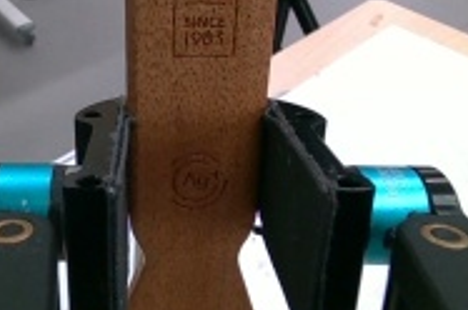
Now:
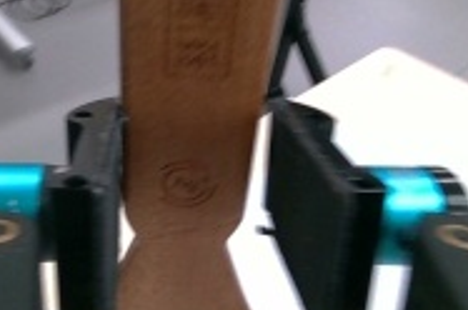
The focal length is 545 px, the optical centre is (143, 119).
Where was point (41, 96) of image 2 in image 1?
[44, 71]
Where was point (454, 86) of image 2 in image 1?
[442, 30]
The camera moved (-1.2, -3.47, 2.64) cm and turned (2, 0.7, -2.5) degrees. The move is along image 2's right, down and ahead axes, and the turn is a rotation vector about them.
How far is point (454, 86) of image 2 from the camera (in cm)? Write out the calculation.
Same point in image 1: (442, 30)
Lens distortion: small
Corrected for the turn = (442, 30) rotated by (-2, -0.7, 2.5) degrees = (435, 63)
Shift in y = 63 - 86 = -23 px
Pixels from centre = 63 - 119 = -56 px
Depth = (focal length * move down - pixels from centre * move ahead) / shift = (545 * (-3.47) - (-56) * 2.64) / (-23) = (-1891.15 - (-147.84)) / (-23) = -1743.31 / (-23) = 75.8 cm
